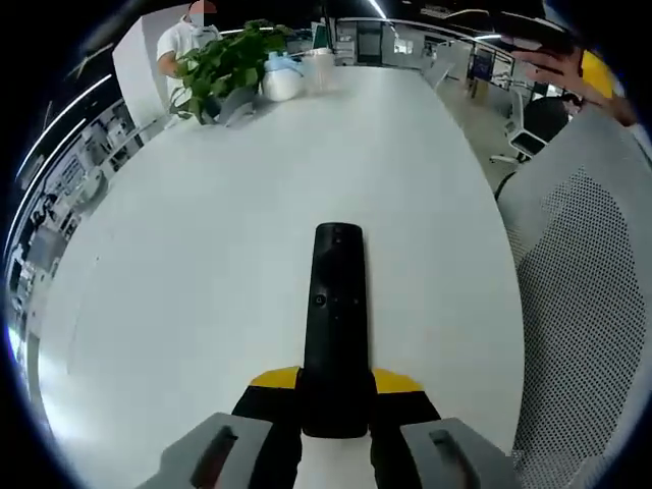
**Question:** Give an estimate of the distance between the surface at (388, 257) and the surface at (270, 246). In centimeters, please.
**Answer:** 10.4 cm

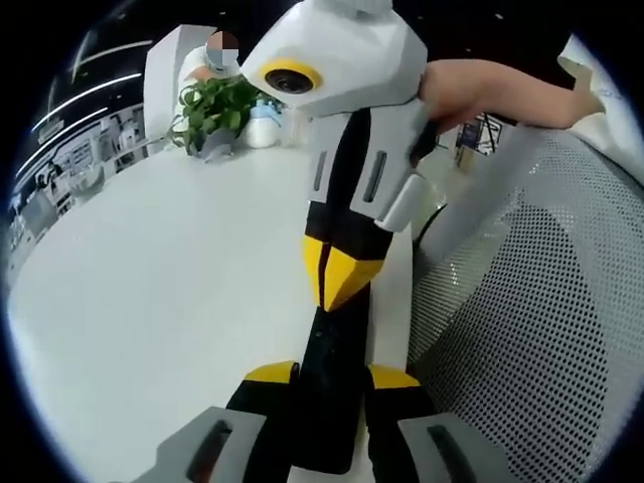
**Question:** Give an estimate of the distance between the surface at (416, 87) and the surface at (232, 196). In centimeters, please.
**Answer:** 30.0 cm

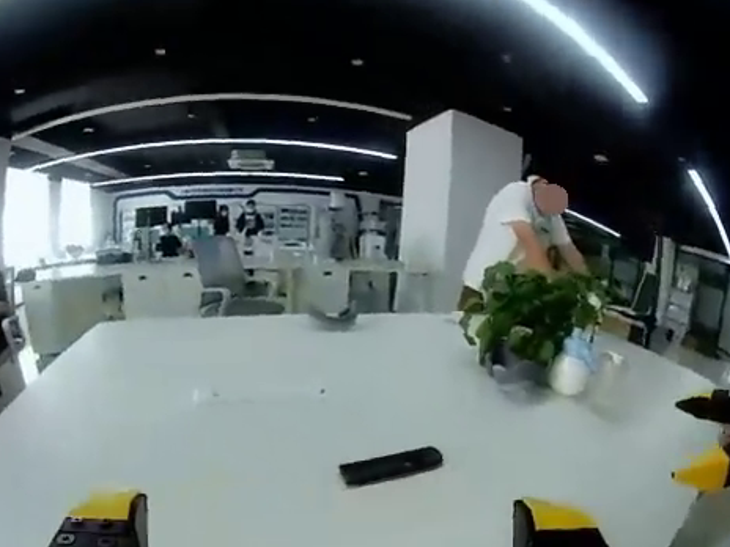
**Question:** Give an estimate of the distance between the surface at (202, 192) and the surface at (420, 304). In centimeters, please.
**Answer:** 394.5 cm

